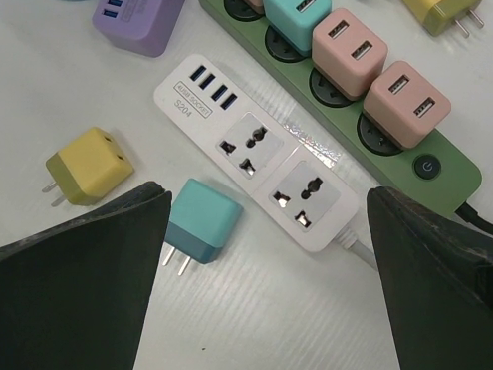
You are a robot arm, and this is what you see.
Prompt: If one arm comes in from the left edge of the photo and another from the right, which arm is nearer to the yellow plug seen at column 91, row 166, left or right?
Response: left

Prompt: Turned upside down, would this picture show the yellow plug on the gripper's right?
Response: yes

